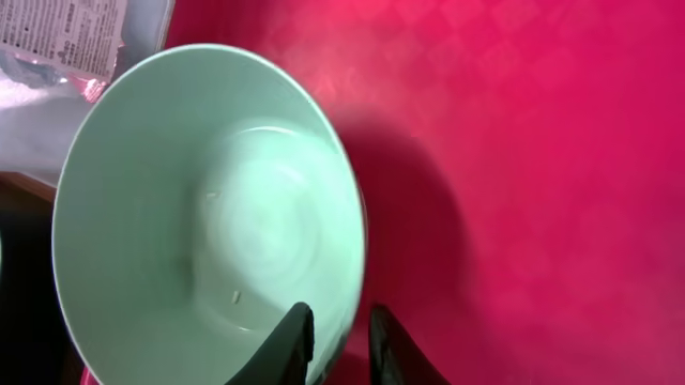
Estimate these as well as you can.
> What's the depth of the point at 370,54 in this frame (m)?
roughly 0.140 m
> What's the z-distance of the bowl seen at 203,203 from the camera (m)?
roughly 0.156 m
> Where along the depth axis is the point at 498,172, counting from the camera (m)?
roughly 0.120 m
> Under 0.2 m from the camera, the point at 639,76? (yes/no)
yes
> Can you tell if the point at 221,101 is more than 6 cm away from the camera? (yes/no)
yes
